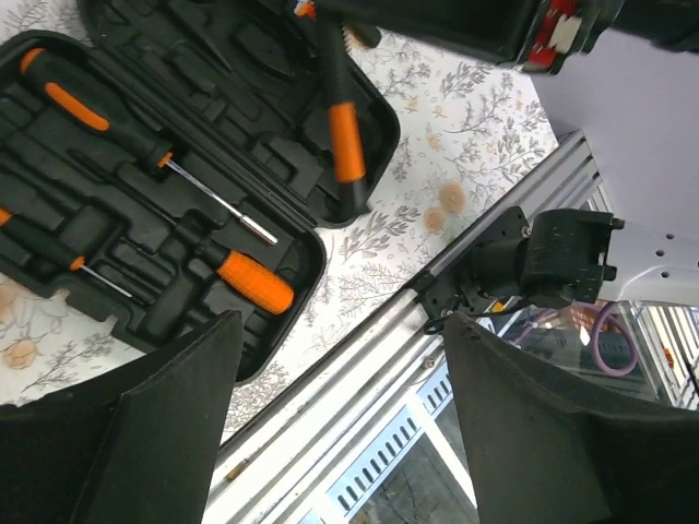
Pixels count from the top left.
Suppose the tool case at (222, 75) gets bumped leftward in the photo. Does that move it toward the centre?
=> No.
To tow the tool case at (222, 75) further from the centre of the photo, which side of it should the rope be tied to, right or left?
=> Left.
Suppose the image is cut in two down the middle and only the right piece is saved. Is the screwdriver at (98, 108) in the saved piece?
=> No.
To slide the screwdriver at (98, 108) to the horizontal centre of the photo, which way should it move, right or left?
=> Right.
